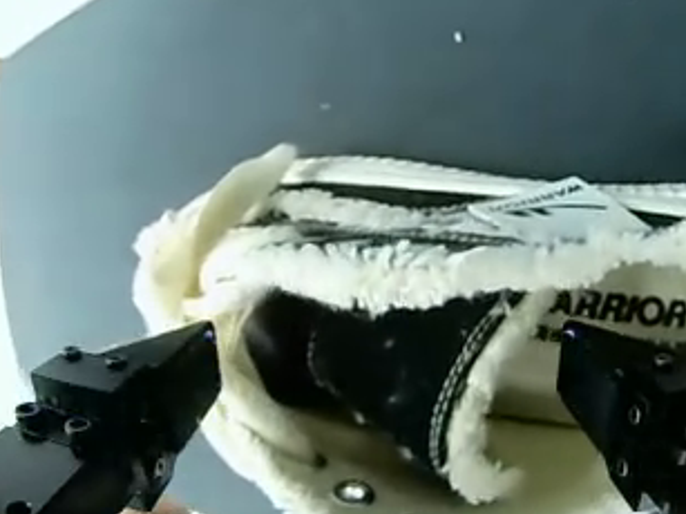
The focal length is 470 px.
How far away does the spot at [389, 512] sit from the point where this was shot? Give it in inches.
3.9
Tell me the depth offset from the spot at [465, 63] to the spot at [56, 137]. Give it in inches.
7.1
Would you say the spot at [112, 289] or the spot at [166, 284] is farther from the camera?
spot at [112, 289]
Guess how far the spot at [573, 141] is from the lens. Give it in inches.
5.5
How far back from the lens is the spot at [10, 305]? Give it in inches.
18.6
